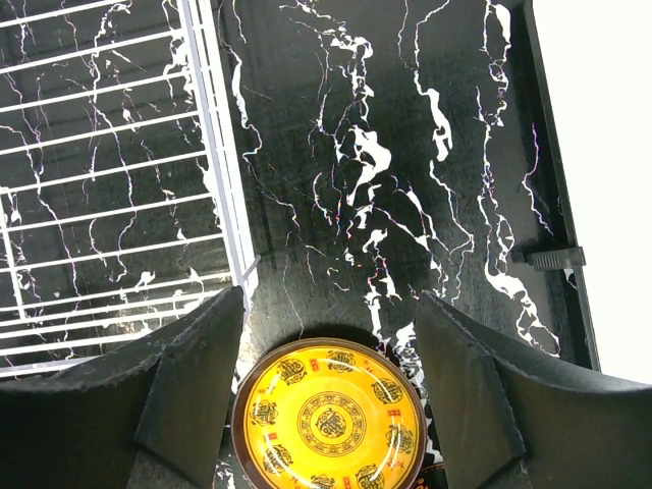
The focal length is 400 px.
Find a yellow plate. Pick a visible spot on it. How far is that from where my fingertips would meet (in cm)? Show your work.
Where the fingertips would meet: pixel (325, 301), depth: about 14.9 cm
Yellow plate: pixel (329, 417), depth: about 31.8 cm
Ahead = object depth - fingertip depth = 31.8 - 14.9 = 16.9 cm
Right of the fingertips: about 0.1 cm
Down from the fingertips: about 11.5 cm
Straight-line distance = sqrt(ahead^2 + right^2 + down^2) = sqrt(16.9^2 + 0.1^2 + 11.5^2) = 20.4 cm
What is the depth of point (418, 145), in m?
0.294
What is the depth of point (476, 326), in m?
0.104
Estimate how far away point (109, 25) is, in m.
0.309
